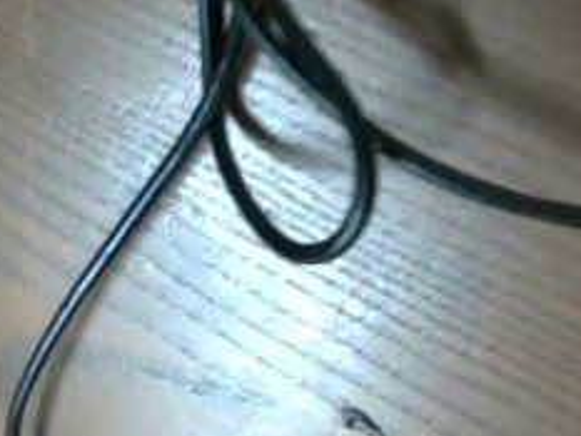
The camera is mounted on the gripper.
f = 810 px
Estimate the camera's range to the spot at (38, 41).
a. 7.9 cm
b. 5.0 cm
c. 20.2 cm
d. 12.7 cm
c
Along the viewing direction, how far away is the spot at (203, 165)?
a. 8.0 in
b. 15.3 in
a
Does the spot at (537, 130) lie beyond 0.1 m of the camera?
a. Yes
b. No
a
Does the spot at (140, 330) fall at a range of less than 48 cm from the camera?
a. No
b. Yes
b
